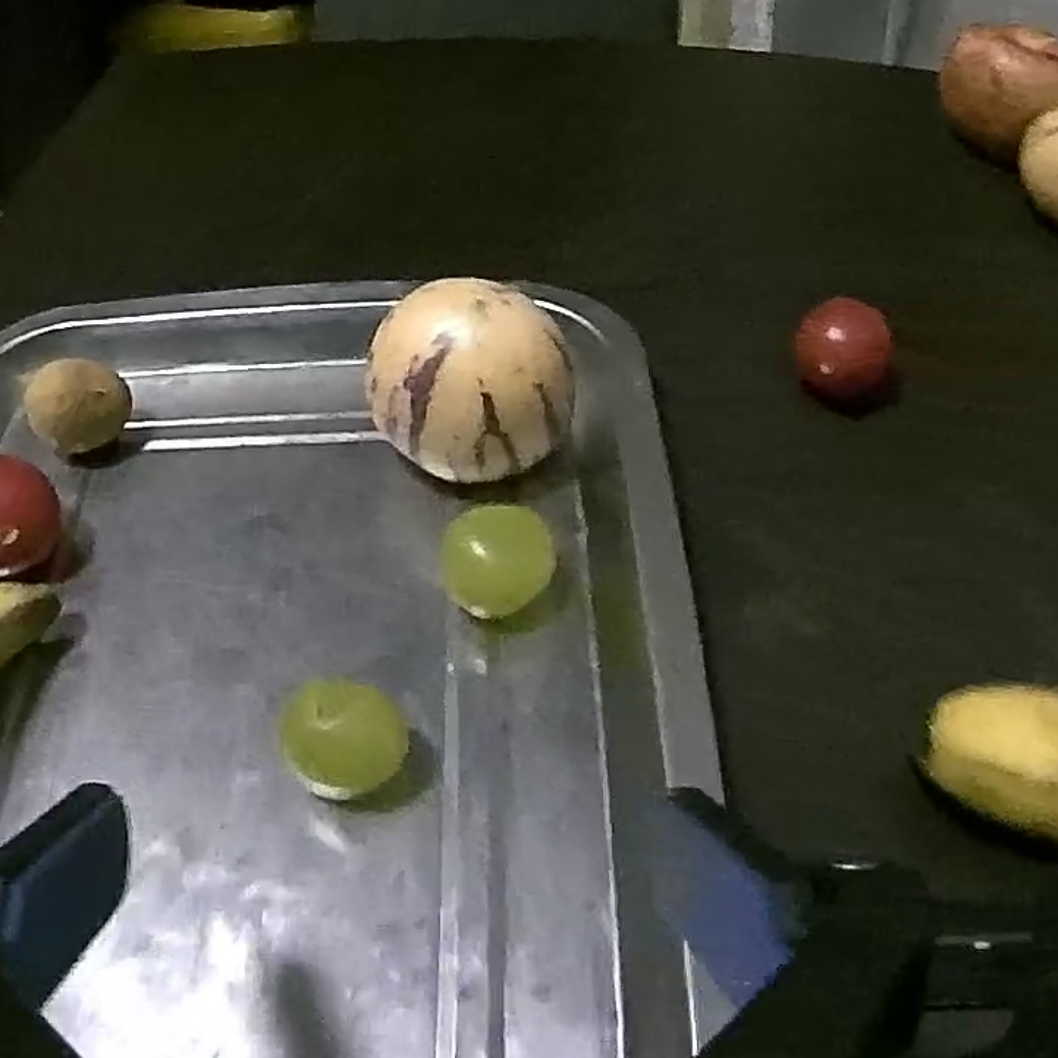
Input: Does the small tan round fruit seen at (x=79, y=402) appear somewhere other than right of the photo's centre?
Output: Yes.
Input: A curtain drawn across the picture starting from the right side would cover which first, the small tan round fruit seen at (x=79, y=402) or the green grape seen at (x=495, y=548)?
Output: The green grape.
